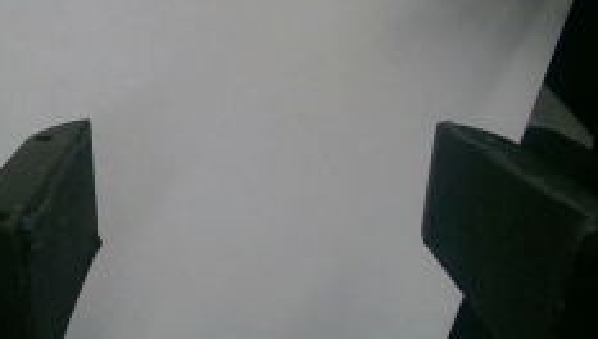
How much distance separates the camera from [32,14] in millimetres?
164

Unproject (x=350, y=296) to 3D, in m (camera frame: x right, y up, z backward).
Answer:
(0.016, -0.042, -0.193)

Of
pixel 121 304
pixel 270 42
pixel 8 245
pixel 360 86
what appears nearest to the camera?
pixel 8 245

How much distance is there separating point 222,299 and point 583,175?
224 mm

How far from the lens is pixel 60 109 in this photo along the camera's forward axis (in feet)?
0.52

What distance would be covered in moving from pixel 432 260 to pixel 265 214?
7.4cm

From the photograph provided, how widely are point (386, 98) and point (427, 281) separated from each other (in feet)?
0.26

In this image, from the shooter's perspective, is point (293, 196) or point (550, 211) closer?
point (550, 211)

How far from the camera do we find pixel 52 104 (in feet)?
0.51

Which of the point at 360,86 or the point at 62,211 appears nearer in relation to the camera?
the point at 62,211

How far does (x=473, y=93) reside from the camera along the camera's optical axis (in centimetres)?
29.2

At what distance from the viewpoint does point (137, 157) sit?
0.17m

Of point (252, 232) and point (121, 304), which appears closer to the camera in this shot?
point (121, 304)

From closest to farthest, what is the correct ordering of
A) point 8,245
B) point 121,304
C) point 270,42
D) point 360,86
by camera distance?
point 8,245
point 121,304
point 270,42
point 360,86

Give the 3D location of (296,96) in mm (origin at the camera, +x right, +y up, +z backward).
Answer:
(-2, 28, -218)

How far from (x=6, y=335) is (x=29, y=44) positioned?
0.387ft

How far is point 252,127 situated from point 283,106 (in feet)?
0.06

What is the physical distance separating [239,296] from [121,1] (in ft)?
0.36

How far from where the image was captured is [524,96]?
1.051 feet

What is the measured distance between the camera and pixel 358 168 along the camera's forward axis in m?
0.22

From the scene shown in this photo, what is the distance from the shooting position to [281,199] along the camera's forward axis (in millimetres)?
193

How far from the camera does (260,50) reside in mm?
217

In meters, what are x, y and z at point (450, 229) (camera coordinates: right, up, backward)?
(0.026, -0.010, -0.104)
